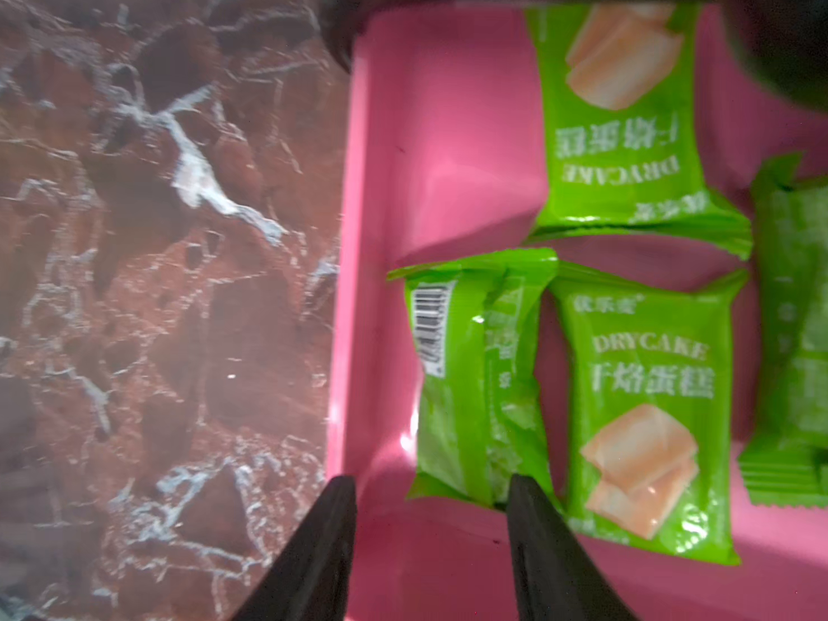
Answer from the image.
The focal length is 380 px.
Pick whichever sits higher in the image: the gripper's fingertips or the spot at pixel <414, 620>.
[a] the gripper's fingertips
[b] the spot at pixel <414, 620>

a

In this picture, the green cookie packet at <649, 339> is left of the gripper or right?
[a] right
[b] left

a

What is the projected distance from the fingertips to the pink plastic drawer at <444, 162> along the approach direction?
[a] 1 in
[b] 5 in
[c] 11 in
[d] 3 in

d

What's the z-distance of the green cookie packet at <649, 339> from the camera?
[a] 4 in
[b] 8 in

a

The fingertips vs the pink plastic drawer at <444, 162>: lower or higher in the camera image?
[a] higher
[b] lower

b

